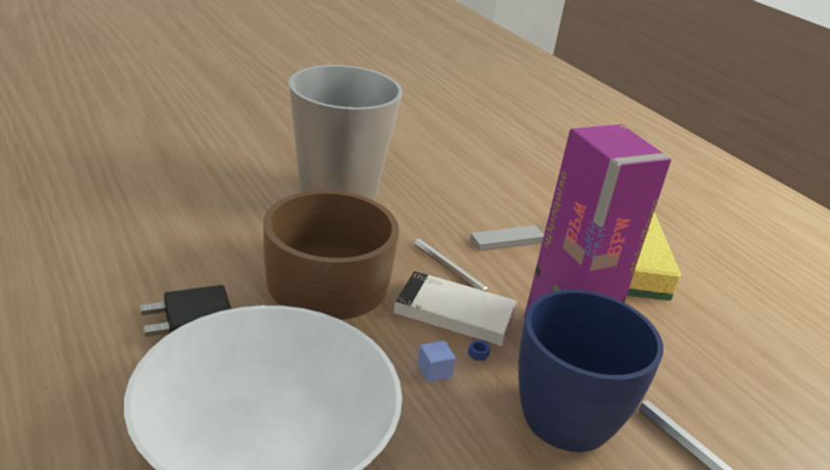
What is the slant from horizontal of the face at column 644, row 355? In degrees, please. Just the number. 86
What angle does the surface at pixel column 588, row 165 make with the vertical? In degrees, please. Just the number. 0
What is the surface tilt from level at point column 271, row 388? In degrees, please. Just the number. 0
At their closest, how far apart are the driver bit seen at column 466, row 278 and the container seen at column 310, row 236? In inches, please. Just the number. 1.7
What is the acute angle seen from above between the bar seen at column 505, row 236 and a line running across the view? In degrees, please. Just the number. 22
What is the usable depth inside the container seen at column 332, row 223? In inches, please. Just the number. 1.7
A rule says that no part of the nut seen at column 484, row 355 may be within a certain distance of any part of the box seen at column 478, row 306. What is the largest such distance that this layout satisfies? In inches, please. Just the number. 0.3
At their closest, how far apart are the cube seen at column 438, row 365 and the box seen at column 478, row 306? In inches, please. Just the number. 1.3
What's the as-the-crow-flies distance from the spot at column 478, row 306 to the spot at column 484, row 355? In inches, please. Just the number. 1.7
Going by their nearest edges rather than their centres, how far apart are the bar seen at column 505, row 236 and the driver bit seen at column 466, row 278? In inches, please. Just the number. 1.3
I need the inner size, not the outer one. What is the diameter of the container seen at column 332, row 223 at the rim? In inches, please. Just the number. 3.3
